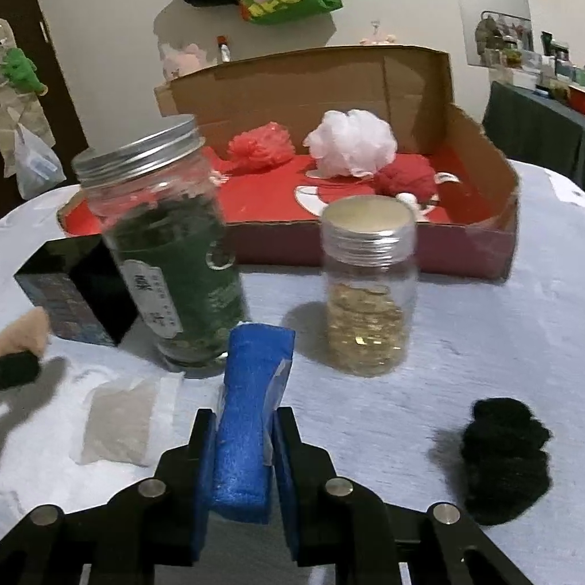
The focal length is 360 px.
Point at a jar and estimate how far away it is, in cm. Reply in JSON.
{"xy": [150, 192], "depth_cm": 12.5}
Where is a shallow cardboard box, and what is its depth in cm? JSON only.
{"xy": [402, 82], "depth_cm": 30.4}
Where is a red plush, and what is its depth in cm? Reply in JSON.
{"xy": [411, 173], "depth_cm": 25.3}
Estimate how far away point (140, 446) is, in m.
0.157
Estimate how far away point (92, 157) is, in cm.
11.5
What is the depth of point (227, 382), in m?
0.126
